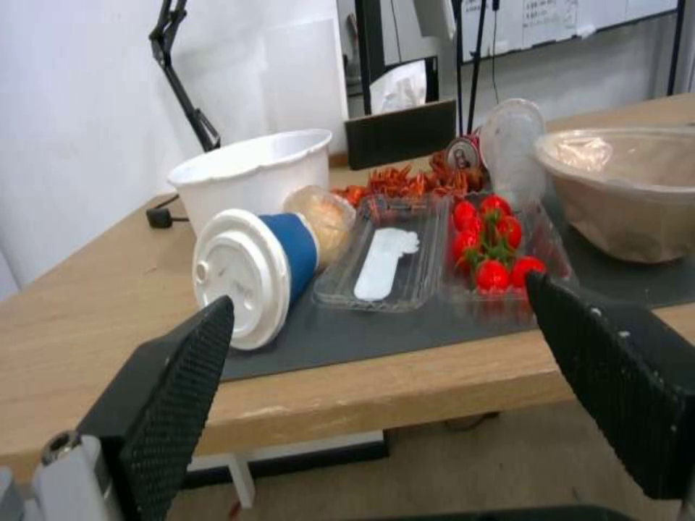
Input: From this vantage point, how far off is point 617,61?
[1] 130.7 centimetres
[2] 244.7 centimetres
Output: [2]
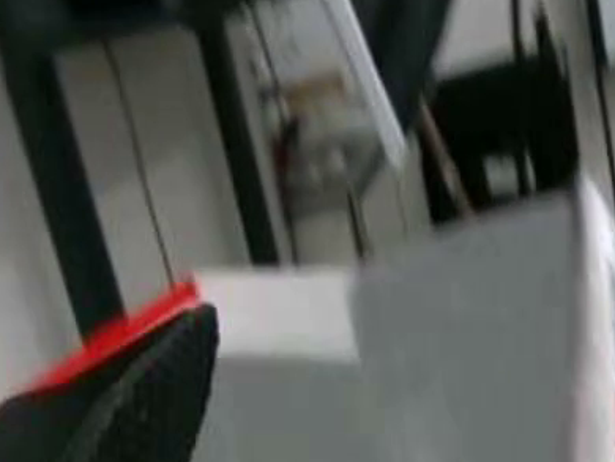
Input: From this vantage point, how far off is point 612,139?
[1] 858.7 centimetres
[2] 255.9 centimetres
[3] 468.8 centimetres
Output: [2]
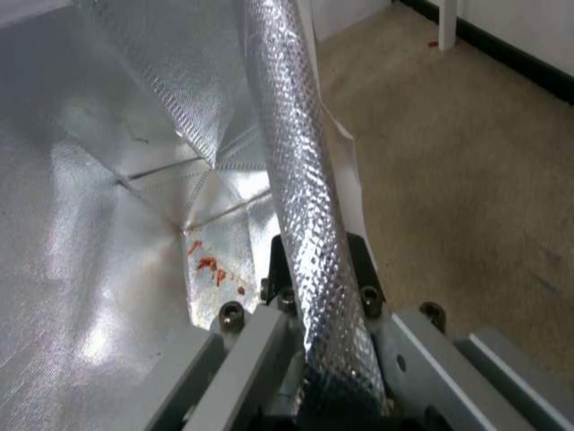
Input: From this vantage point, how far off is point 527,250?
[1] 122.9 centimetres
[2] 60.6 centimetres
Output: [2]
